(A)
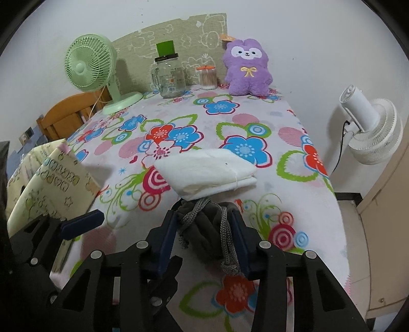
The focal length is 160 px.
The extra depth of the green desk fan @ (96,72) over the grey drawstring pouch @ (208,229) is 20.3 cm.
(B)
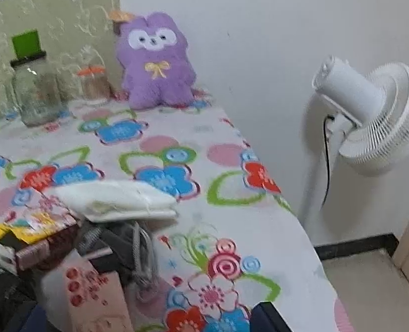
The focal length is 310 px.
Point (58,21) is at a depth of 57.1 cm.
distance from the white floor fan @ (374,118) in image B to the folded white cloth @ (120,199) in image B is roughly 59.7 cm
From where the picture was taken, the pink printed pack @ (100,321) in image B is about 17.1 cm away.
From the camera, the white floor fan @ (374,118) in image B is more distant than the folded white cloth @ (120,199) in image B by 37.0 cm.
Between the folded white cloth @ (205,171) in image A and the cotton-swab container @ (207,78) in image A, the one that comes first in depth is the folded white cloth.
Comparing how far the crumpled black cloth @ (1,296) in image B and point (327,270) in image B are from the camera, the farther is point (327,270) in image B.
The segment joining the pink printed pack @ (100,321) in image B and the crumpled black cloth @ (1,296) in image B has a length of 7.3 cm.
